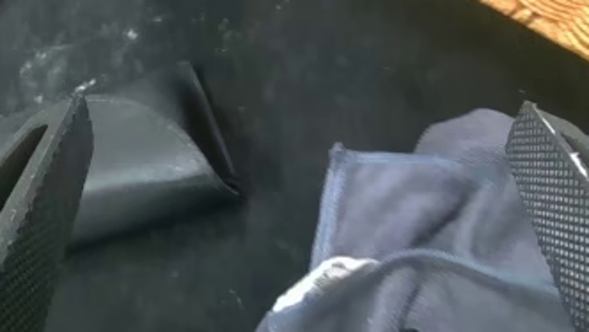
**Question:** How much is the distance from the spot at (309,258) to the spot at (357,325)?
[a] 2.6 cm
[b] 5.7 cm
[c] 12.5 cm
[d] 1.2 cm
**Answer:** b

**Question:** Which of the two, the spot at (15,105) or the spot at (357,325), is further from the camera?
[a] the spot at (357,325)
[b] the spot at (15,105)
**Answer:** b

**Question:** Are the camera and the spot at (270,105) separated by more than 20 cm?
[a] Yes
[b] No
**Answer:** a

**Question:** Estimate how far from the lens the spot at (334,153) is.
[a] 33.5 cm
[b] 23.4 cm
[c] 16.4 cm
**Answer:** b

